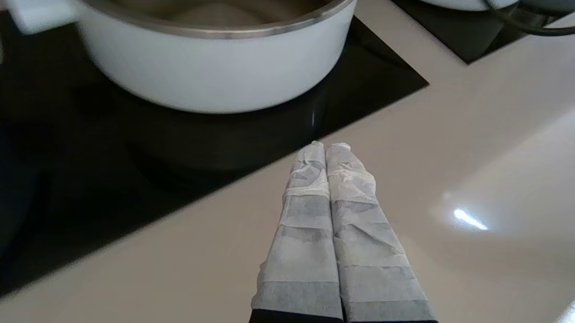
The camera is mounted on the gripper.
Query: I need to know which is nearer the camera, the pot located at <206, 73> or point <264, 8>.
(1) point <264, 8> (2) the pot located at <206, 73>
Result: 2
Query: Which has the larger distance to the camera, point <132, 254> or point <531, 214>?
(1) point <531, 214> (2) point <132, 254>
Result: 1
Query: For point <405, 40> and point <574, 242>, how much farther from the camera is the first?
(1) 150 mm (2) 40 mm (3) 78 mm
Result: 1
Query: Is point <573, 252> out past 800 mm from the camera?
(1) No (2) Yes
Result: 1
Query: Need depth of point <296, 73> from the camera.
(1) 593 mm (2) 387 mm
Result: 2
